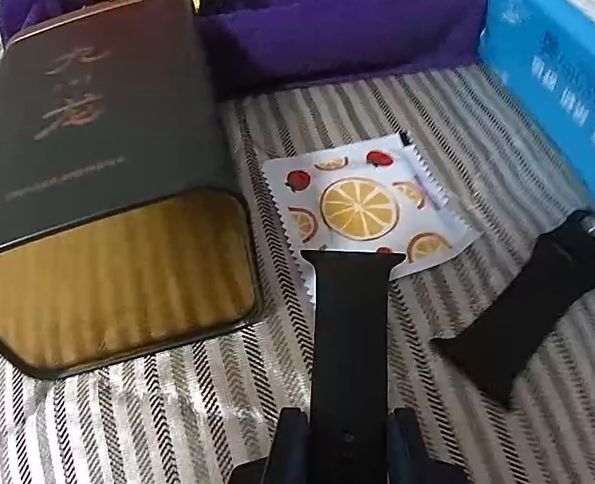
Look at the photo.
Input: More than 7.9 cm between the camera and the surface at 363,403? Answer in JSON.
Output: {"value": true}
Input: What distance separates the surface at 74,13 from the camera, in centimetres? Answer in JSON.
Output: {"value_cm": 16.3}
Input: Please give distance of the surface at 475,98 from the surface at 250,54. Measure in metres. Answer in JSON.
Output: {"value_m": 0.109}
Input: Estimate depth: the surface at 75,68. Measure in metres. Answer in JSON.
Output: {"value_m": 0.133}
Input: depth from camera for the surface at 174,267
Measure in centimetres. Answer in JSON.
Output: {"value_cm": 11.8}
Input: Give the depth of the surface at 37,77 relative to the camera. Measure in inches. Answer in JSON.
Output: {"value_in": 5.3}
